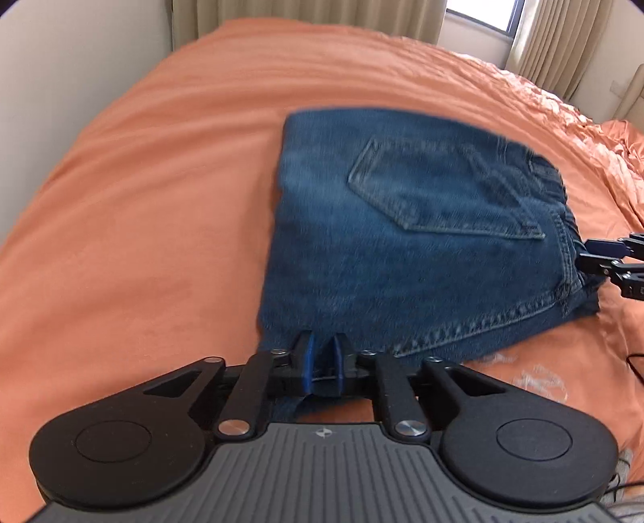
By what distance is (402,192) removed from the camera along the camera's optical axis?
0.637 ft

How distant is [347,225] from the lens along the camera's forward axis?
0.169 meters

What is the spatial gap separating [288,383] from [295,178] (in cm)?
14.6

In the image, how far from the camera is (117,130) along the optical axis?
254mm

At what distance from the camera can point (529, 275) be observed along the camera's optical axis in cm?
17.3

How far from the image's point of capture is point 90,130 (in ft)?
0.860

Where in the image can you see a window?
[483, 12]

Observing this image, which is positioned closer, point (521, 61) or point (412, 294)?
point (412, 294)

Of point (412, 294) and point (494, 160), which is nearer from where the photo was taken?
point (412, 294)

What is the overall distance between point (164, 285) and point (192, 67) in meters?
0.421

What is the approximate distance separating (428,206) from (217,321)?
0.150 metres

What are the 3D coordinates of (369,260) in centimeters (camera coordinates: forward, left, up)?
(16.0, -2.5, 0.5)

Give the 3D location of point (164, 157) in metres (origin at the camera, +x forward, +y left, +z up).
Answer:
(0.231, 0.145, 0.104)

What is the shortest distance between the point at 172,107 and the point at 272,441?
360 millimetres

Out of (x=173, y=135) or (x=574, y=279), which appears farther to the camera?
(x=173, y=135)

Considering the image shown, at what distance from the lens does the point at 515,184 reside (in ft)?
0.730

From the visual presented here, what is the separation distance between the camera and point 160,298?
0.533 ft

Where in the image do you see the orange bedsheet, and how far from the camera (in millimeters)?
(160, 200), 205 millimeters

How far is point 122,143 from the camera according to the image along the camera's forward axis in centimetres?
23.9
